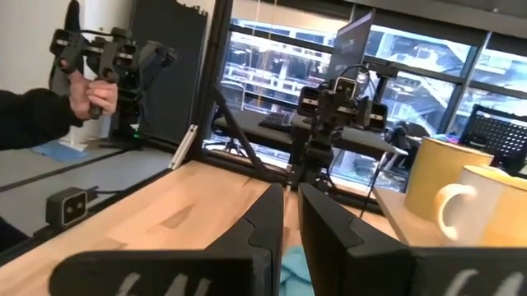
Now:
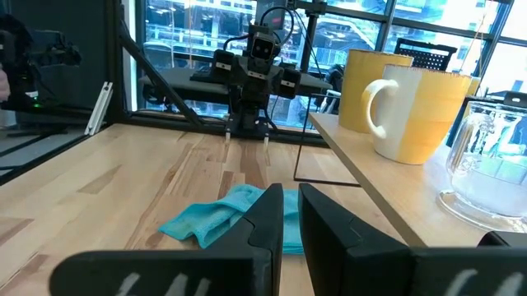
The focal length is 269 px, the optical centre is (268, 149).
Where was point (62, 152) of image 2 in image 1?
[150, 183]
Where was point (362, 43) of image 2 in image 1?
[432, 99]
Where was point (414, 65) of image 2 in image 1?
[492, 134]
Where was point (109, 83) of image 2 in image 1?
[194, 126]
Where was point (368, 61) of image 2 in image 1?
[443, 154]
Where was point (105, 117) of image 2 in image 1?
[186, 154]
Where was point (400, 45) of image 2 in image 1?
[477, 112]
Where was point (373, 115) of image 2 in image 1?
[445, 216]
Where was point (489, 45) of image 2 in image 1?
out of view
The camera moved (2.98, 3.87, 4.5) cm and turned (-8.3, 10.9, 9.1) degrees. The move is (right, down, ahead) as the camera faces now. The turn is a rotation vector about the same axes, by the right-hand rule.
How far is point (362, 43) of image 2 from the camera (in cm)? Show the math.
In image 1: (432, 99)
Lens distortion: small
Corrected for the turn = (432, 99) rotated by (8.3, -10.9, -9.1) degrees = (362, 43)
Disparity in x = 362 − 362 = 0 px, too small to triangulate
Estimated depth ≈ 381.3 cm
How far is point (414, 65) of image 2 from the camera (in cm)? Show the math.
In image 1: (492, 134)
Lens distortion: small
Corrected for the turn = (492, 134) rotated by (8.3, -10.9, -9.1) degrees = (414, 70)
Disparity in y = 70 − 65 = 5 px, too small to triangulate
Estimated depth ≈ 222.6 cm
